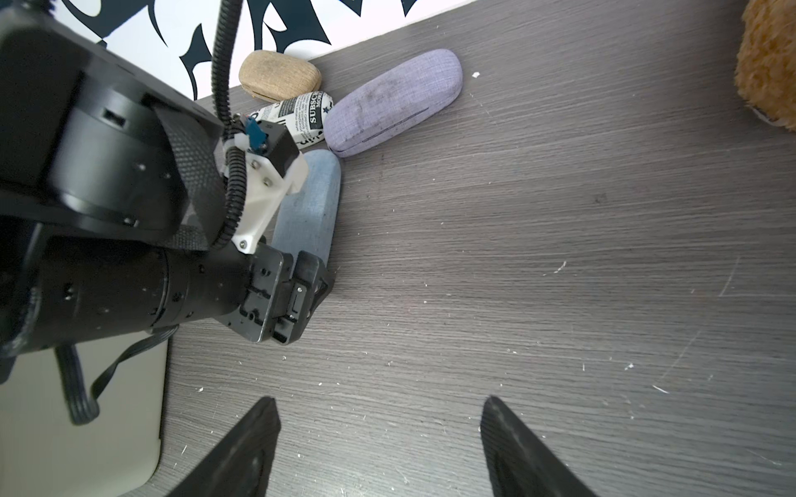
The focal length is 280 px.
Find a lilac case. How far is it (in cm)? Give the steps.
Position in the image: (418, 87)
Endpoints: (325, 139), (460, 65)
Span in the image = √((460 − 325)² + (139 − 65)²) = 154 px
Real span ≈ 15.8 cm
Distance from the camera = focal length × real span ÷ span in the image = 280 × 15.8 ÷ 154 = 28.7 cm
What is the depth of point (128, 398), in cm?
30.0
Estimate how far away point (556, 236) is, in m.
0.226
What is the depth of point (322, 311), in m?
0.290
